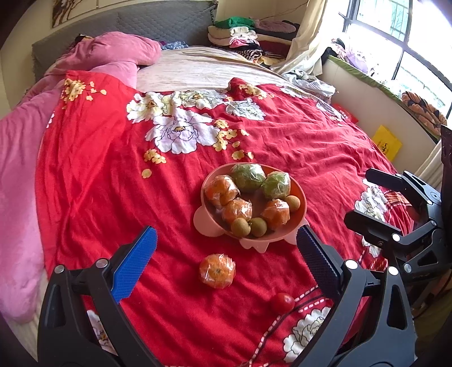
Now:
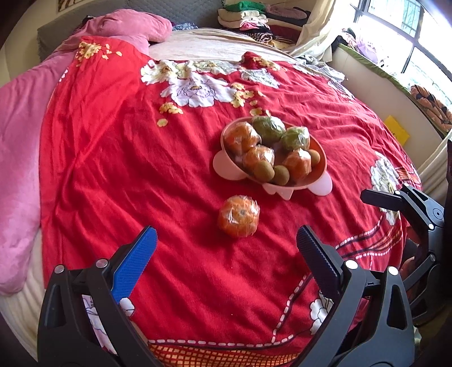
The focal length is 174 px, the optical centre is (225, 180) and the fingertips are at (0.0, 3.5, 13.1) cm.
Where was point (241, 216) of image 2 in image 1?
[217, 274]
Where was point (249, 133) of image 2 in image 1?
[227, 187]
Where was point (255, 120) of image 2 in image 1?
[235, 170]
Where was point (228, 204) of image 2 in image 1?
[206, 263]
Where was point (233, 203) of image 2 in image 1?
[210, 262]
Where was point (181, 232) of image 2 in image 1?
[167, 284]
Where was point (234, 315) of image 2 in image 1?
[214, 349]
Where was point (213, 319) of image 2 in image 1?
[197, 352]
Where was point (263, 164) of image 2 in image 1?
[239, 222]
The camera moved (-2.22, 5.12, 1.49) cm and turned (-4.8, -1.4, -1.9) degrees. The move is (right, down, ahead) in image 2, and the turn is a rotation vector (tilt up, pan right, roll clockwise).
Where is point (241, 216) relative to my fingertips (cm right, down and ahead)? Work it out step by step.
In image 1: (217, 274)
Lens distortion: too large to triangulate
Depth by eye ≈ 15.6 cm
Right of the camera = (x - centre x) × depth / focal length = (241 - 225) × 15.6 / 174 = 1.4 cm
Down from the camera = (y - centre y) × depth / focal length = (216 - 180) × 15.6 / 174 = 3.2 cm
Offset = (right, down, depth) - fingertips = (1.4, 3.2, 15.6) - (0.0, 3.5, 13.1) = (1.4, -0.3, 2.5) cm
Between the fingers? no
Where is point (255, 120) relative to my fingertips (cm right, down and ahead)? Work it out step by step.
In image 1: (235, 170)
Lens distortion: too large to triangulate
Depth by eye ≈ 23.7 cm
Right of the camera ≈ 4.3 cm
Down from the camera ≈ -8.6 cm
Offset = (right, down, depth) - fingertips = (4.3, -8.6, 23.7) - (0.0, 3.5, 13.1) = (4.3, -12.1, 10.6) cm
Between the fingers? no
